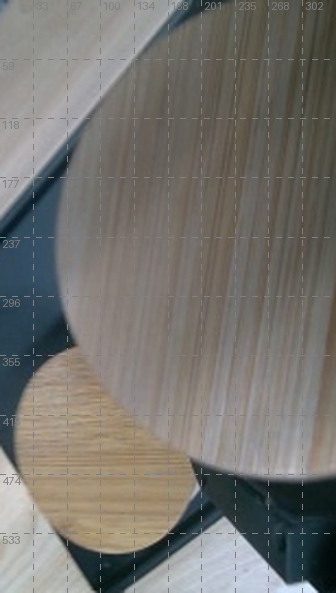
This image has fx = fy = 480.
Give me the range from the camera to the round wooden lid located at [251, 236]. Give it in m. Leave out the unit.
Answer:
0.070
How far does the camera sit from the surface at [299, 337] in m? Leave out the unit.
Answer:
0.066
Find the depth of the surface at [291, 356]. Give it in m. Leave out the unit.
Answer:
0.067
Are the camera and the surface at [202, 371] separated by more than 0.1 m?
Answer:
no
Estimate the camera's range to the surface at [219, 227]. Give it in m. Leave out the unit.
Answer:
0.071
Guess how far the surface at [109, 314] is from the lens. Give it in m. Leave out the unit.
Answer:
0.076
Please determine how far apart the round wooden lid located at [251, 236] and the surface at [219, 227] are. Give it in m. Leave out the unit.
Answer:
0.005
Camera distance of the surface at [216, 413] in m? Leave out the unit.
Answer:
0.070
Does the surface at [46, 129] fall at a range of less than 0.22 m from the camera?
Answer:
no
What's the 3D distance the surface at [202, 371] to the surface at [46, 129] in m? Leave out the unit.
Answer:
0.369
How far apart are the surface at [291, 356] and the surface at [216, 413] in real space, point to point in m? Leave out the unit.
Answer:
0.014
